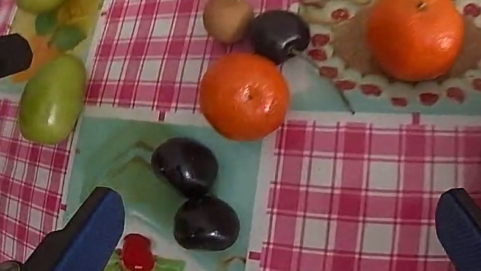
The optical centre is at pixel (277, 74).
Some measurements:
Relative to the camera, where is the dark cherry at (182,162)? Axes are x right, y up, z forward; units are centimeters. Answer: -3.8, -3.2, 14.6
